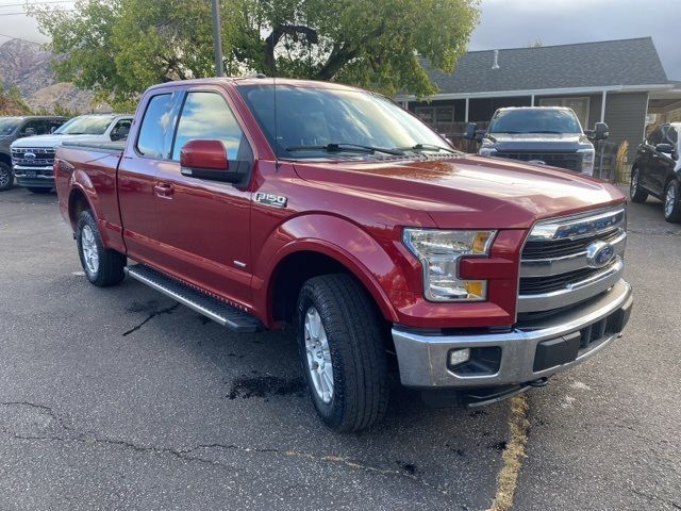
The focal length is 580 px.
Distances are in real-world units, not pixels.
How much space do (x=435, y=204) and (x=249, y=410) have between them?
1.74 m

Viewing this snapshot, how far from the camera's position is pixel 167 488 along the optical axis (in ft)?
9.05

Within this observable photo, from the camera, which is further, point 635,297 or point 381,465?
point 635,297

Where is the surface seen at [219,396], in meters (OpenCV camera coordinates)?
(-0.77, 0.90, 3.68)

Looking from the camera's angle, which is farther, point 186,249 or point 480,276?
point 186,249

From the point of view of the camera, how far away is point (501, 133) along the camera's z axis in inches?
424

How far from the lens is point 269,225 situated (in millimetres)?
3350

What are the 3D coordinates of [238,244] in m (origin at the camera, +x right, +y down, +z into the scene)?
(-0.65, -0.07, 3.66)

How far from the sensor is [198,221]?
4.02m

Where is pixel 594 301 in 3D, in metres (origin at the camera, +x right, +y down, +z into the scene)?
(1.39, 0.25, 3.17)

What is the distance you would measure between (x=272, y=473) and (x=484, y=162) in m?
2.34

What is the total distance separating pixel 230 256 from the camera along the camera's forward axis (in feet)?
12.4

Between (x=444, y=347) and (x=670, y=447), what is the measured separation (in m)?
1.48

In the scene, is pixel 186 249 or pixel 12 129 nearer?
pixel 186 249

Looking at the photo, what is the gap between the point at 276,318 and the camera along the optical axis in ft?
12.0

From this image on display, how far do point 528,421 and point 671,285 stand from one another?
11.9 ft

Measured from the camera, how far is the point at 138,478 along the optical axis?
2.83 meters

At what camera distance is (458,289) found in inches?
103

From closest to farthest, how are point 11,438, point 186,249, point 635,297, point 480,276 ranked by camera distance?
point 480,276, point 11,438, point 186,249, point 635,297

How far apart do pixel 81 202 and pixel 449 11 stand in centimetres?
1346

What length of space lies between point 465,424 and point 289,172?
1.77m

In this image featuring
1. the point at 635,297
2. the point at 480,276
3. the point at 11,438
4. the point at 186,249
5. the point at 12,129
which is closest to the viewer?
the point at 480,276

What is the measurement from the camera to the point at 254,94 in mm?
3857
